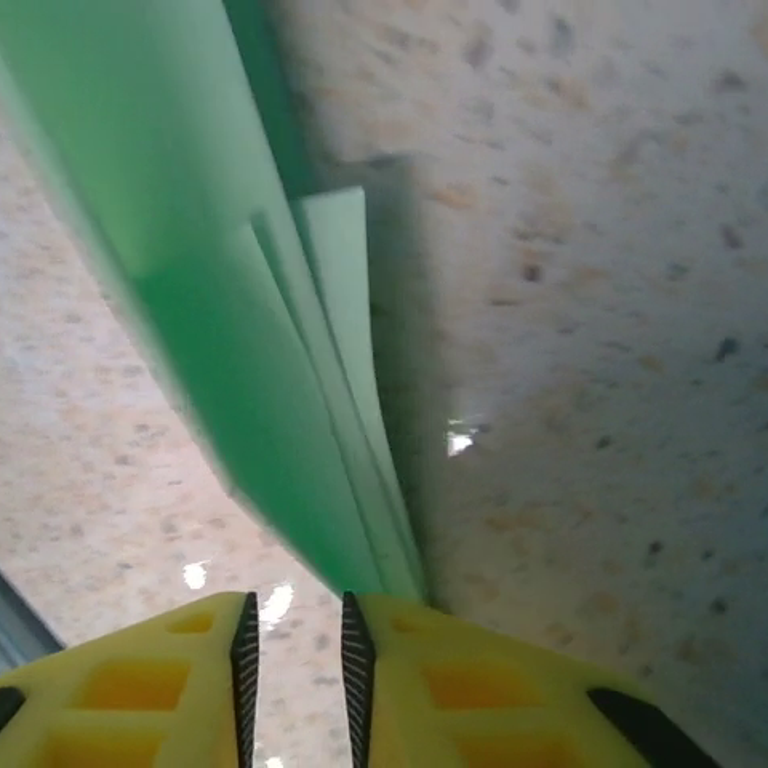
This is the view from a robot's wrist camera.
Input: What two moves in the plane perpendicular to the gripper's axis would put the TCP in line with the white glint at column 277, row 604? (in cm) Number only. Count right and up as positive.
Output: [-0.5, -2.6]
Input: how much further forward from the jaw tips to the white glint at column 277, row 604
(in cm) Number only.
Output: 3.0
